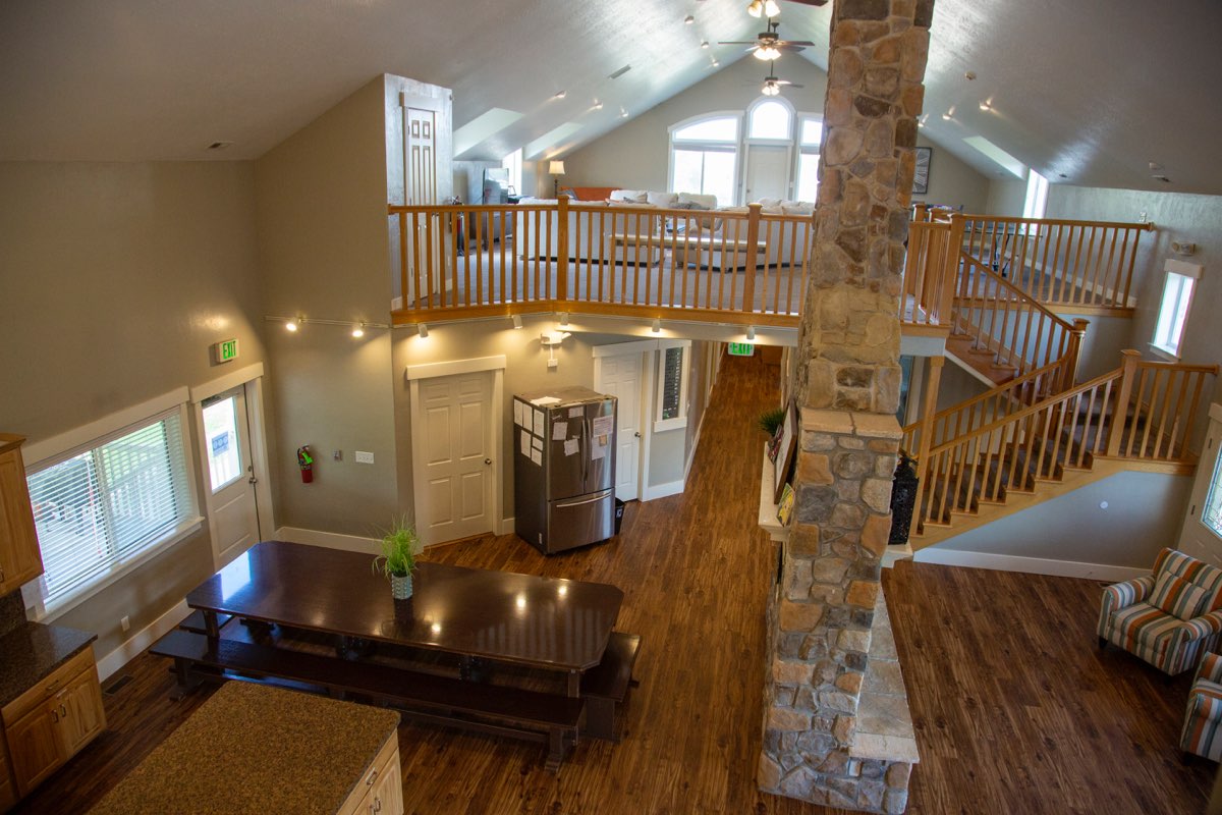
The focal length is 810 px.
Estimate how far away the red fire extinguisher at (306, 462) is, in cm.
787.9
